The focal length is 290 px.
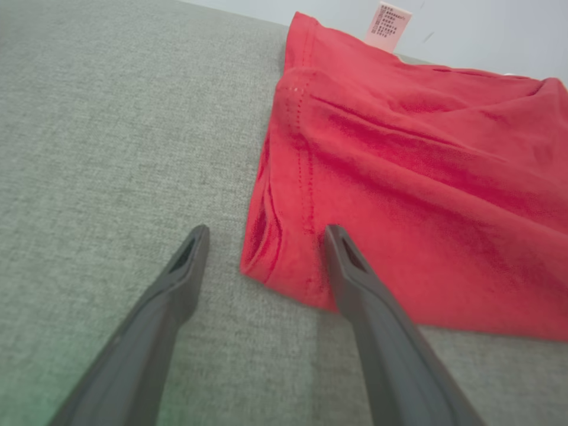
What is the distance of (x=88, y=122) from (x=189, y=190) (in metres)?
0.060

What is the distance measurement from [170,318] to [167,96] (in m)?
0.120

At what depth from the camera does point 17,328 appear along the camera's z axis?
0.072 m

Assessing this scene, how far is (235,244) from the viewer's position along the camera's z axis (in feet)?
0.340

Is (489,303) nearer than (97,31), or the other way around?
(489,303)

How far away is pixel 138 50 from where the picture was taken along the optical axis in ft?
0.559

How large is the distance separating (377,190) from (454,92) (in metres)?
0.138

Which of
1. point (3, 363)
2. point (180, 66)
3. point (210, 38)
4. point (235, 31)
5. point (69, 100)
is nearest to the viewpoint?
point (3, 363)

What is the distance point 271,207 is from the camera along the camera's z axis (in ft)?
0.371

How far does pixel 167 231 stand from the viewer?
0.099 meters

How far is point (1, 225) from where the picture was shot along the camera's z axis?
0.086 meters

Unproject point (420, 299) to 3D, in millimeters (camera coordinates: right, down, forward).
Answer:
(51, 32, 108)

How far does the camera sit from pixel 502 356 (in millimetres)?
103

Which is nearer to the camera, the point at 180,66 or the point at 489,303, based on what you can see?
the point at 489,303

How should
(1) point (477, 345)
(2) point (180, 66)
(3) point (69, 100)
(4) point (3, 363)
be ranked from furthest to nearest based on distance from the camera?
(2) point (180, 66) > (3) point (69, 100) > (1) point (477, 345) > (4) point (3, 363)

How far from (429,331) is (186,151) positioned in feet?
0.393

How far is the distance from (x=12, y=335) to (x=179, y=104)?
117mm

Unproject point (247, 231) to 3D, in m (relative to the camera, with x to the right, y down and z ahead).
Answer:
(-0.014, 0.007, 0.107)

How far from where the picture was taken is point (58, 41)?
16.0 cm

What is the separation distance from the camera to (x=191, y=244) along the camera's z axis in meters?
0.091

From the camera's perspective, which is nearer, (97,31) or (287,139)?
(287,139)

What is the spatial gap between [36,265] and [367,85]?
7.72 inches

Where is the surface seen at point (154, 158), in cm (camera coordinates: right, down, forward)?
(-5.4, -2.3, 11.7)
